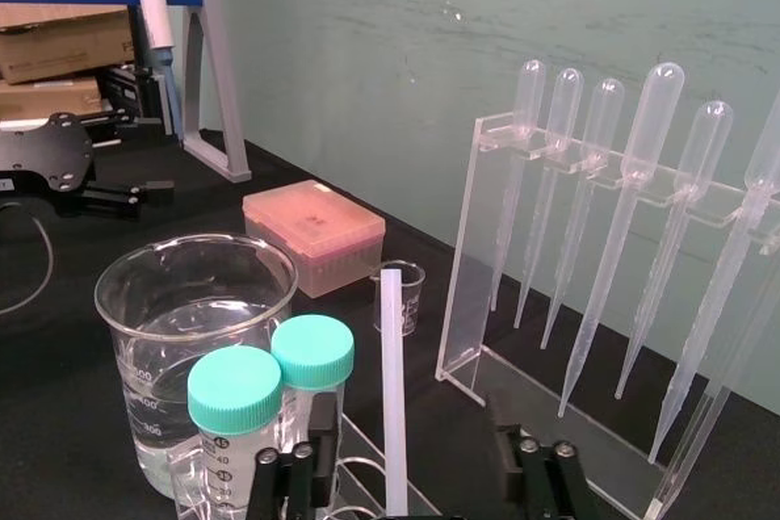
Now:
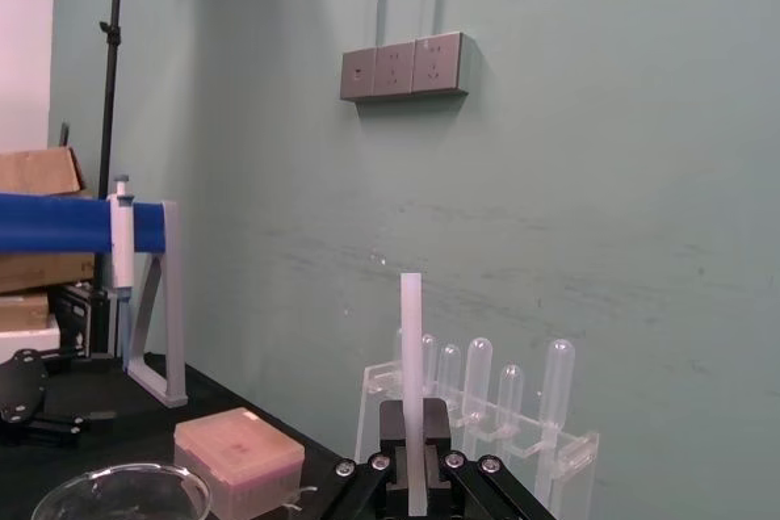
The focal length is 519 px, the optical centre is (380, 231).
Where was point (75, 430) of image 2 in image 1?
[133, 200]
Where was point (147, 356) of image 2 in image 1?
[203, 132]
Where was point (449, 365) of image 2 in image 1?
[606, 109]
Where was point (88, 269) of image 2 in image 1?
[129, 49]
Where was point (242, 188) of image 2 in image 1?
out of view
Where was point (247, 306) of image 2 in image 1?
[301, 80]
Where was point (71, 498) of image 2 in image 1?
[137, 270]
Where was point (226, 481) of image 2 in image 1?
[304, 253]
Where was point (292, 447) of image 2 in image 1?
[371, 219]
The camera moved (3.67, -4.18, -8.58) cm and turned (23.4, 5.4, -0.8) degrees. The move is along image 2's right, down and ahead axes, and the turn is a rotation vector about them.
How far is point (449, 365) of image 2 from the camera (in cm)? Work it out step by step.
Match in image 1: (606, 109)
Lens distortion: small
Without the rotation = (606, 109) rotated by (-23.4, -5.4, 0.8) degrees = (548, 327)
Disparity in x = 548 − 449 = 99 px
Pixels from centre = 548 − 380 = 168 px
Depth = (focal length × move right − pixels from centre × move ahead) ÷ disparity = (519 × 3.67 − 168 × (-8.58)) ÷ 99 = (1904.73 − (-1441.44)) ÷ 99 = 3346.17 ÷ 99 = 33.8 cm
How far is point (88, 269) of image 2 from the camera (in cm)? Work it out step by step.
Match in image 1: (129, 49)
Lens distortion: small
Without the rotation = (129, 49) rotated by (-23.4, -5.4, 0.8) degrees = (83, 261)
Disparity in y = 261 − 269 = -8 px, too small to triangulate
Depth ≈ 186.1 cm
